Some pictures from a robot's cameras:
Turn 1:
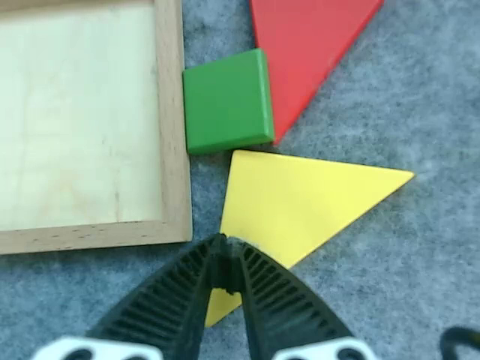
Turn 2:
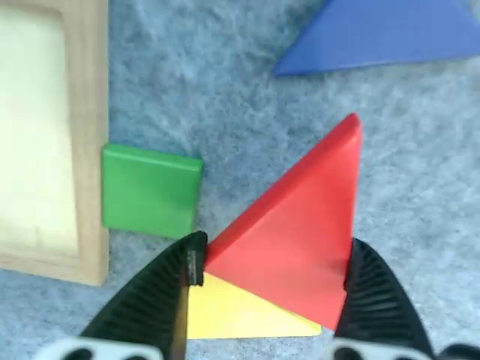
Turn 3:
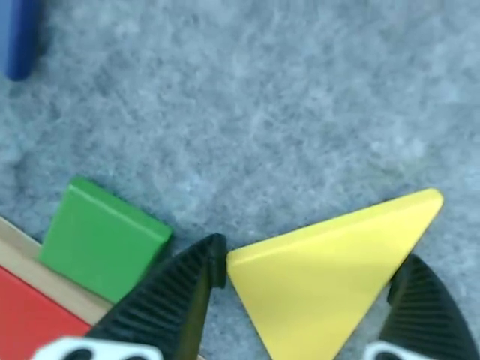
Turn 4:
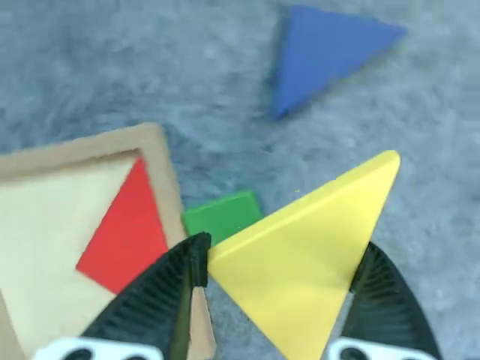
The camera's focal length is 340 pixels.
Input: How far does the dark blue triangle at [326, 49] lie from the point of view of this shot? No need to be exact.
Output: Approx. 14 cm
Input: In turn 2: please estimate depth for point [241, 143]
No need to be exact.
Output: Approx. 12 cm
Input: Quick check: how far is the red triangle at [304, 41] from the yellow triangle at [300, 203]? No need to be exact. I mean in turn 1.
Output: Approx. 6 cm
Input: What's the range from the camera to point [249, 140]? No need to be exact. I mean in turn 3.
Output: Approx. 10 cm
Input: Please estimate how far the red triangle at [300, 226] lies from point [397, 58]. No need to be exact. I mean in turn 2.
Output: Approx. 6 cm
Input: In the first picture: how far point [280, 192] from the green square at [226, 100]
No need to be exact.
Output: Approx. 4 cm
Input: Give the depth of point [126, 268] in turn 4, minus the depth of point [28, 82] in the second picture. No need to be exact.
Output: 5 cm
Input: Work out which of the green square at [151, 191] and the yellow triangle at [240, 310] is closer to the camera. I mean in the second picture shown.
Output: The green square
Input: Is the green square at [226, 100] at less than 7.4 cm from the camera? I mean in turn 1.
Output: No
